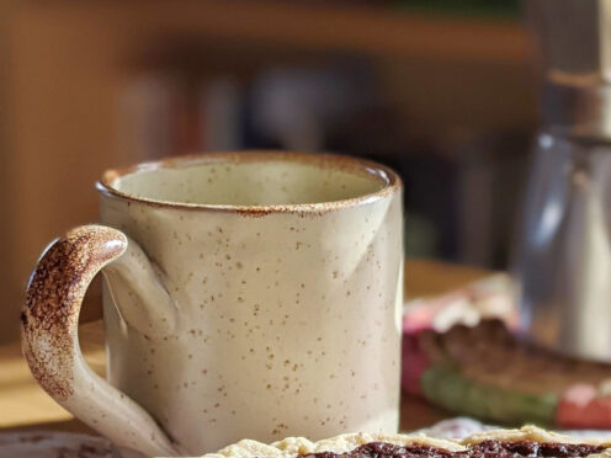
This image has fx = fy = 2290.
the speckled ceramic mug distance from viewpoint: 0.66 m
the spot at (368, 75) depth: 1.80 m
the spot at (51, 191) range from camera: 1.76 m
